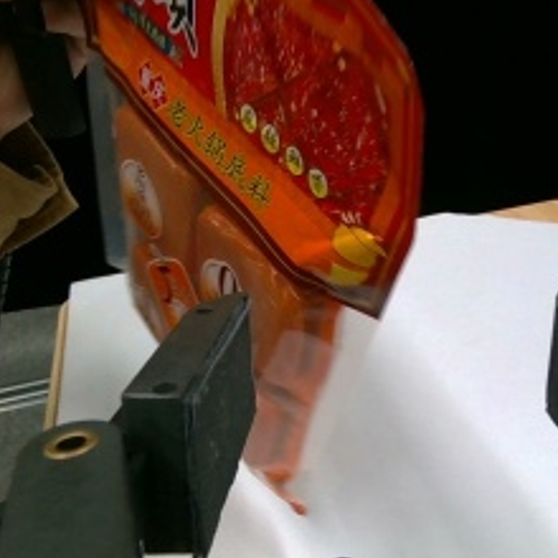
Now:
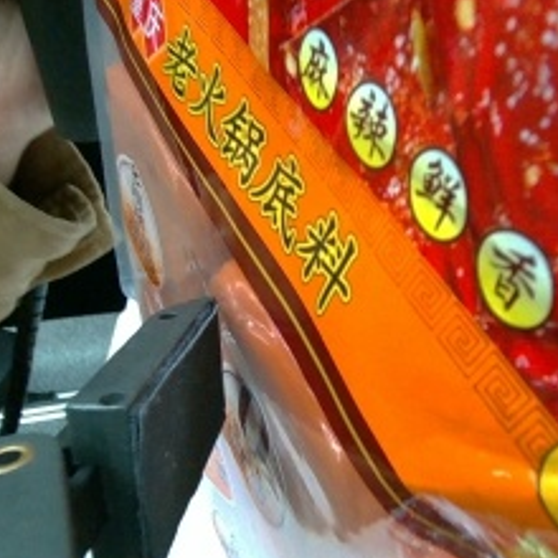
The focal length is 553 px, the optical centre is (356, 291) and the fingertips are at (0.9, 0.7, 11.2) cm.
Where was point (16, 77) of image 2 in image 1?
[7, 93]
